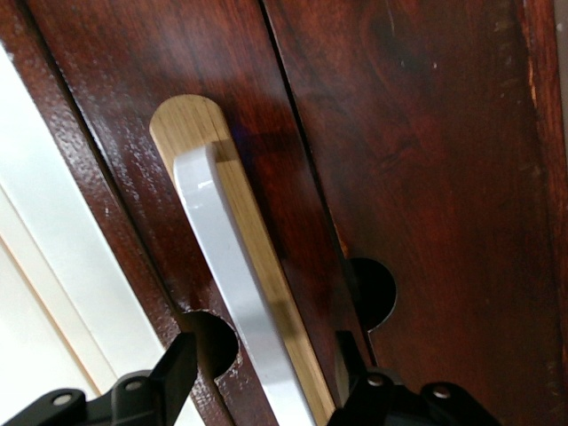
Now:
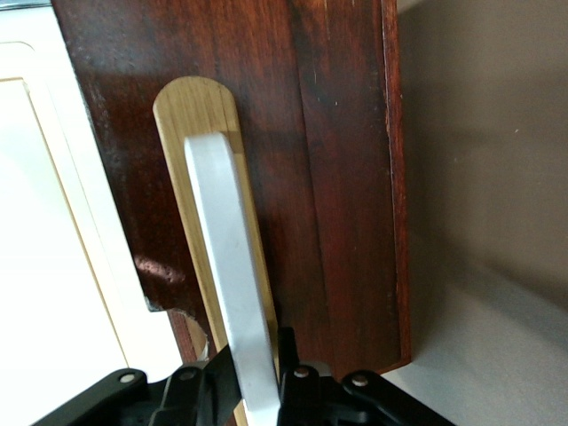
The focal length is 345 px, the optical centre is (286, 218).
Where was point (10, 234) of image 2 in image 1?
out of view
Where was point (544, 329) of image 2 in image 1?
out of view
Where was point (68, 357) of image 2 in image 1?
out of view
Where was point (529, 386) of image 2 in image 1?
out of view
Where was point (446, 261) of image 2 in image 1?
out of view
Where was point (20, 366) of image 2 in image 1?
out of view
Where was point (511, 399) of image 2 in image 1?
out of view
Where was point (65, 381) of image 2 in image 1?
out of view
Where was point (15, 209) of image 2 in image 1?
out of view
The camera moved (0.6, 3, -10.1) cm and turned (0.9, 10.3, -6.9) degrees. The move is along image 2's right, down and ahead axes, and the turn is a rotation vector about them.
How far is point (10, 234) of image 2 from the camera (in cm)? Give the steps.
In image 1: out of view, so can't triangulate
Depth ≈ 23.0 cm
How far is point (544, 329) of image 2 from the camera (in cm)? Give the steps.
In image 1: out of view, so can't triangulate
Depth ≈ 18.0 cm
